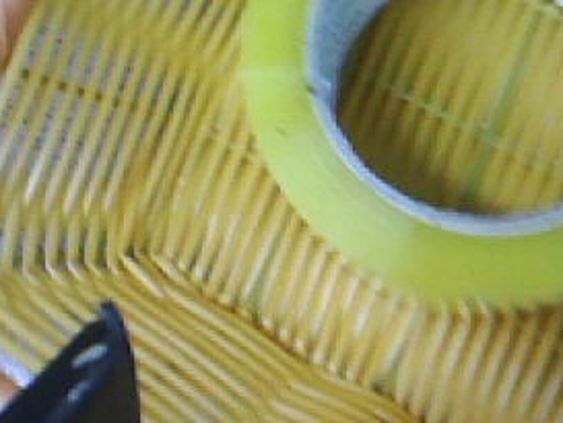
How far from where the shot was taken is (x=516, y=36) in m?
0.274

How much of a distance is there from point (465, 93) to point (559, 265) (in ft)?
0.247

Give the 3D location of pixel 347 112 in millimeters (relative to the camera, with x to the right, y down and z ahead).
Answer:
(18, -27, 276)

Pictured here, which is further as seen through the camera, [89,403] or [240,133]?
[240,133]

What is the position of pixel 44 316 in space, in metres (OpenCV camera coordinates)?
(-0.053, 0.023, 0.235)

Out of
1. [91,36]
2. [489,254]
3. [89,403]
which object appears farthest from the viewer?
[91,36]

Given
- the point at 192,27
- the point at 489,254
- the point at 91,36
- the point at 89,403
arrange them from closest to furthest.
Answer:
the point at 89,403 → the point at 489,254 → the point at 91,36 → the point at 192,27

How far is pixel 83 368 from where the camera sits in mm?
103

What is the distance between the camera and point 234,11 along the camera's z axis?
0.905ft

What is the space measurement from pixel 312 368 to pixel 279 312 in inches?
0.71

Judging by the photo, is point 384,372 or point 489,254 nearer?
point 489,254

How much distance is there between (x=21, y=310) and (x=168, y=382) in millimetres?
37

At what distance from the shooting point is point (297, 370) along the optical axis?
0.254m

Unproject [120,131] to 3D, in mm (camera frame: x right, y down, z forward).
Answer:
(-41, -21, 259)

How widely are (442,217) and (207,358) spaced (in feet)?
0.216

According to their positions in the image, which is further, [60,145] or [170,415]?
[60,145]

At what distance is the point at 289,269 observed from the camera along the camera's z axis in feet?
0.880

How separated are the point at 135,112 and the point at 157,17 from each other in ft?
0.083

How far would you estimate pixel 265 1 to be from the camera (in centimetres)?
23.1

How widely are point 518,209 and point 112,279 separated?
0.348 ft

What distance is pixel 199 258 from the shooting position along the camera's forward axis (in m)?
0.271

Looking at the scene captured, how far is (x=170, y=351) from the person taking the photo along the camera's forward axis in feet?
0.780

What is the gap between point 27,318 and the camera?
23.3cm
